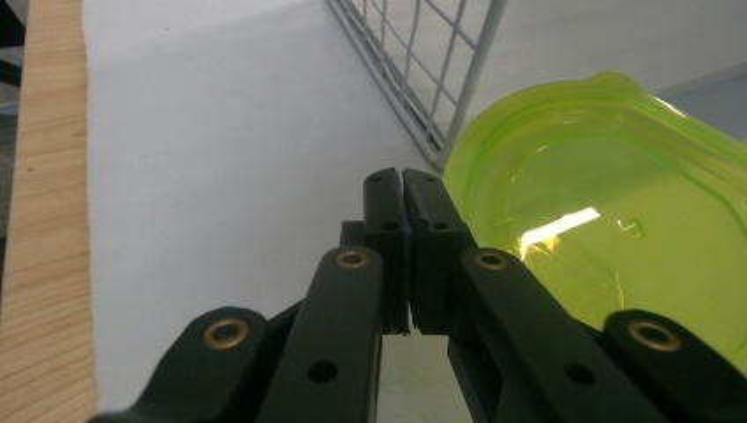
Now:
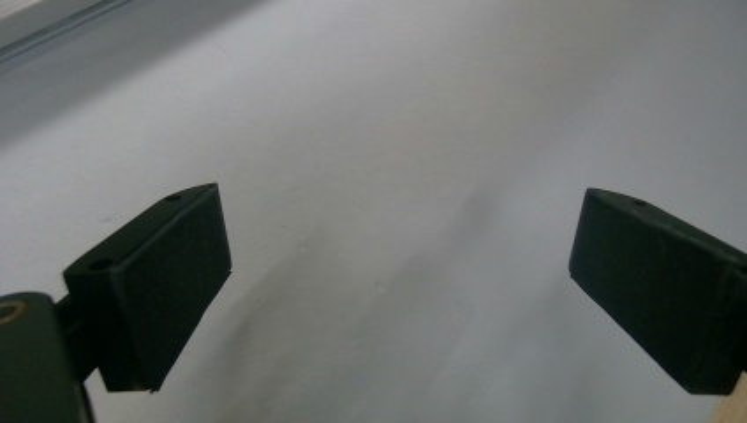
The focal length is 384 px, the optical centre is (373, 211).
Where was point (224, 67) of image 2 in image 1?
[679, 217]
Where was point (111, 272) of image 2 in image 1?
on the gripper
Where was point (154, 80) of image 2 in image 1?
[620, 208]
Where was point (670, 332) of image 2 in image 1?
on the gripper
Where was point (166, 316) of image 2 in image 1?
on the gripper
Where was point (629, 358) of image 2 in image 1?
out of view
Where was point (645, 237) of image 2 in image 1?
on the gripper
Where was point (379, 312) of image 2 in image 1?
out of view
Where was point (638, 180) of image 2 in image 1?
out of view
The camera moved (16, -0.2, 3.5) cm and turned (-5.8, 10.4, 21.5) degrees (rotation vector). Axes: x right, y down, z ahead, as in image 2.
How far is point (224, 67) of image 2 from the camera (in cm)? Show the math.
Match in image 1: (679, 217)
Lens distortion: small
Without the rotation = (679, 217) rotated by (5.8, -10.4, -21.5) degrees = (560, 90)
Disparity in x = 560 - 224 = 336 px
Pixels from centre = 560 - 373 = 187 px
Depth = (focal length * move right - pixels from centre * move ahead) / disparity = (384 * 16 - 187 * 3.5) / 336 = (6144 - 654.5) / 336 = 5489.5 / 336 = 16.3 cm
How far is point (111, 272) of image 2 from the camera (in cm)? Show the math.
Match in image 1: it moves with the camera, so can't triangulate
Estimated depth ≈ 5.9 cm
